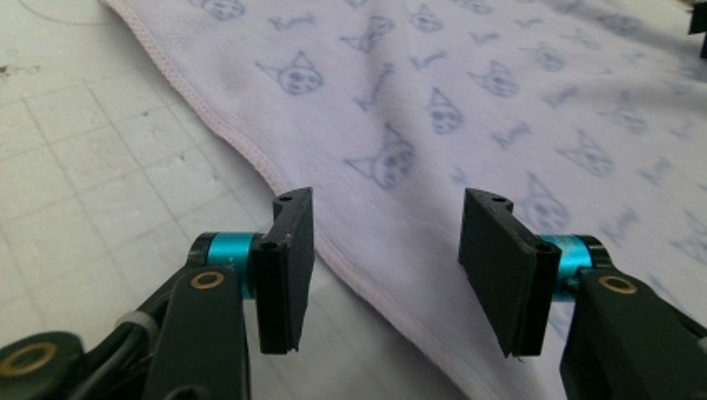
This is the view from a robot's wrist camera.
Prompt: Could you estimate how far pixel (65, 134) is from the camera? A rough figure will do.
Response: 0.12 m

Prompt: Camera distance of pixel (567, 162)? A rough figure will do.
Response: 0.18 m

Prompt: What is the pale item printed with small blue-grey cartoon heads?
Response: A piece of fabric

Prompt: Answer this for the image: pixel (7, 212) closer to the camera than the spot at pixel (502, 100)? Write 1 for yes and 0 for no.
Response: 1

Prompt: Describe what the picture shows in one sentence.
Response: A black two-jawed gripper with teal parts is open over a pale lavender printed cloth lying on a whitish surface marked with grid lines.

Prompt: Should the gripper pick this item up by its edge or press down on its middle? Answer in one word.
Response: Edge

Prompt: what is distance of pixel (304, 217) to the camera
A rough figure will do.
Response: 0.09 m

